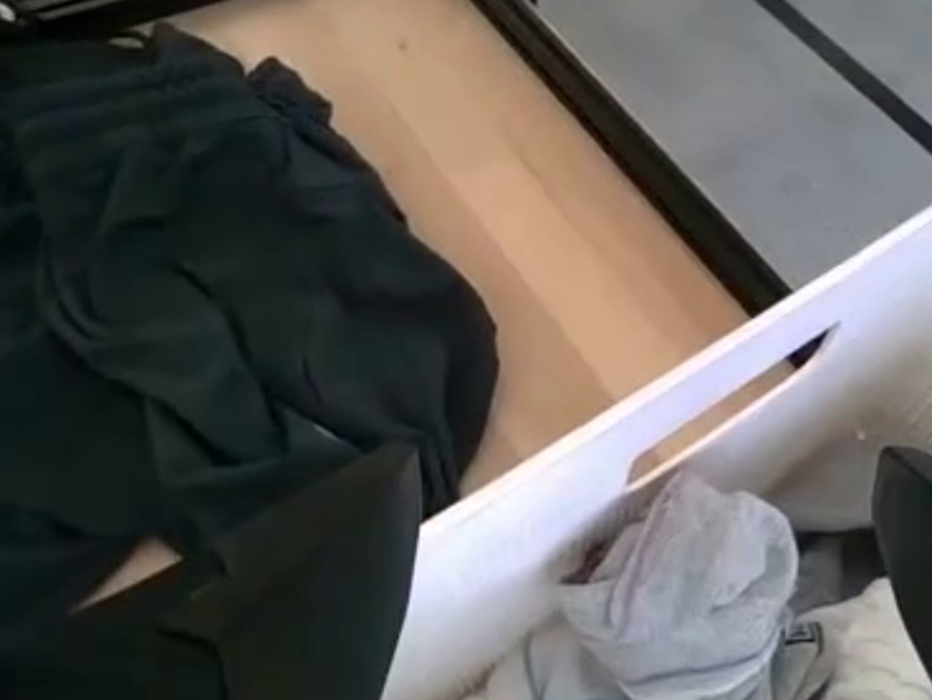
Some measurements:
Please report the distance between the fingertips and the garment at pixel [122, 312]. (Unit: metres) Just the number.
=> 0.349
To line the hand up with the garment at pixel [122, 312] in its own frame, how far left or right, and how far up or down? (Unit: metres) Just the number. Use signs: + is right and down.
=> -0.221, 0.062
